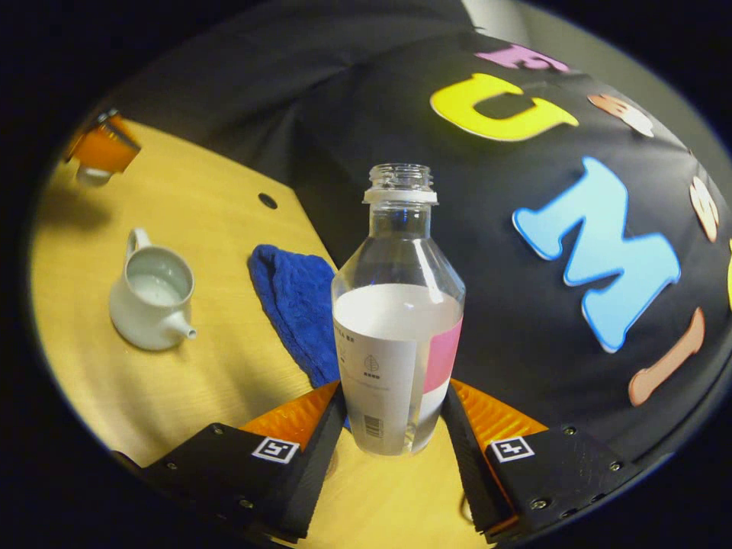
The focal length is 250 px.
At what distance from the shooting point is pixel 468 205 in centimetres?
44.4

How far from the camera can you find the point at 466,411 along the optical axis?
93mm

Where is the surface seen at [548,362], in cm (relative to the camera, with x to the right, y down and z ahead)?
(33.6, 18.8, 33.3)

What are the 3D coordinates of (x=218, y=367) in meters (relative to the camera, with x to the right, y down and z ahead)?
(-0.164, 0.110, 0.212)

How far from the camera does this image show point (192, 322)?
224 mm

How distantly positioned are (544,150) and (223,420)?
2.453ft

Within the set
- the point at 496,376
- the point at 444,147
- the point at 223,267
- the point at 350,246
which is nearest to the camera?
the point at 223,267

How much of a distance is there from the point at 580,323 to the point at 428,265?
0.444 metres

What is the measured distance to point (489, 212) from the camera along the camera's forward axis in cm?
42.3

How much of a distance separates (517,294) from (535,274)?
0.188 ft

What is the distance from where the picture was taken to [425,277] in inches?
3.46

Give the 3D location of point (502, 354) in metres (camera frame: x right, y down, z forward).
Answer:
(0.252, 0.170, 0.381)

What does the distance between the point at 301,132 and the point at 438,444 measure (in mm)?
919

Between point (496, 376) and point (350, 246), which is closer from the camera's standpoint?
point (496, 376)

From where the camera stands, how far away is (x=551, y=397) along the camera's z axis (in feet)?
1.029

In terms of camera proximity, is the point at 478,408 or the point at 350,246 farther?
the point at 350,246

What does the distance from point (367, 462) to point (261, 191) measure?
0.690 meters

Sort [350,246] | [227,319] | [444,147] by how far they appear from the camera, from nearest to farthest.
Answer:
[227,319]
[444,147]
[350,246]

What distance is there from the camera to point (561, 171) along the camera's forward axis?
352mm

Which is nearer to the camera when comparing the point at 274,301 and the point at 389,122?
the point at 274,301

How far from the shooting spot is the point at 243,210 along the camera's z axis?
464mm

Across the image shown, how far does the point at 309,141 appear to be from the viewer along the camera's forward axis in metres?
0.588

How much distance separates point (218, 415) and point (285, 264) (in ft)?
0.863
